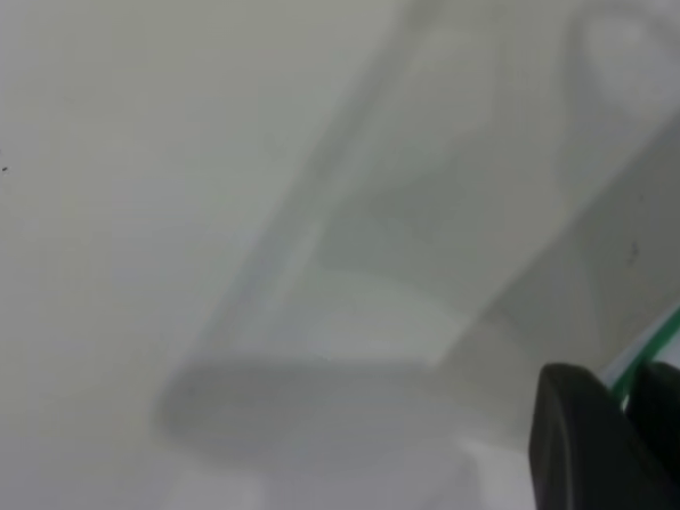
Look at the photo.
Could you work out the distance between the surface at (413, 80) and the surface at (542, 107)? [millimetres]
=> I get 46 millimetres.
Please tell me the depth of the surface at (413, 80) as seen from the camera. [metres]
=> About 0.246 metres from the camera.
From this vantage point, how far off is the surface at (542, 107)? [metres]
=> Maybe 0.247 metres.
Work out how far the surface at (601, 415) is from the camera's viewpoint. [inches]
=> Looks like 4.1 inches.
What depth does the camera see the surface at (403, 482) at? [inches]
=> Close to 9.2 inches.
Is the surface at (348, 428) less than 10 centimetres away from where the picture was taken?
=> no
